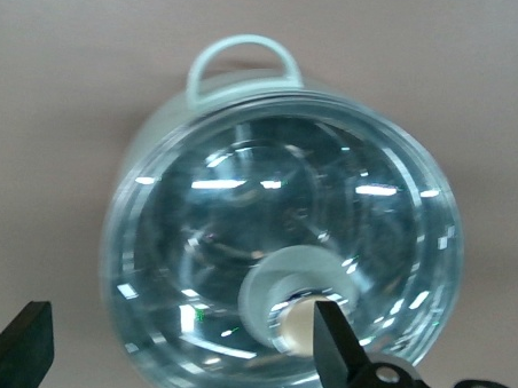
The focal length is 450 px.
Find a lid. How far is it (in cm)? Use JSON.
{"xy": [289, 198], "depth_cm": 40.1}
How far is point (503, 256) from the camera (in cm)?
47.2
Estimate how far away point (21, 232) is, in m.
0.414
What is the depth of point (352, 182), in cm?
37.8
